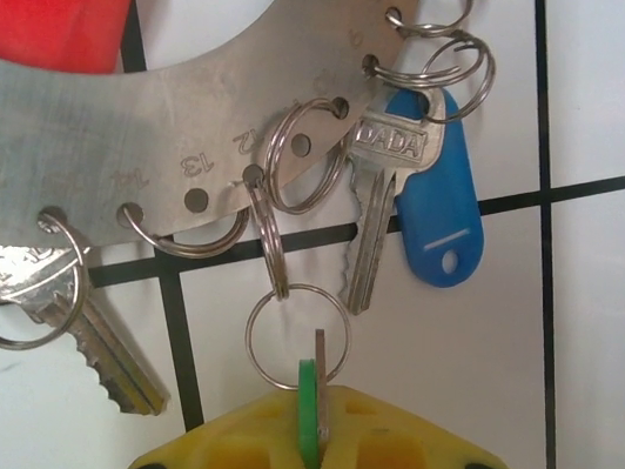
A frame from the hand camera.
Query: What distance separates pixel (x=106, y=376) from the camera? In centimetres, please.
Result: Its depth is about 8.5 centimetres.
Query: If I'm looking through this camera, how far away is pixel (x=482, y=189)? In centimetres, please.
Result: Pixel (x=482, y=189) sits about 11.8 centimetres away.
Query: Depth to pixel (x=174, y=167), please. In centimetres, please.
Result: Roughly 8.5 centimetres.
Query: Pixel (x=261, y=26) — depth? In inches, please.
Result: Close to 3.5 inches.
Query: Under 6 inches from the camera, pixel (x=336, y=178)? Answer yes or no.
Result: Yes
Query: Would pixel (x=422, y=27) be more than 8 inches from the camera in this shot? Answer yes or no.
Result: No
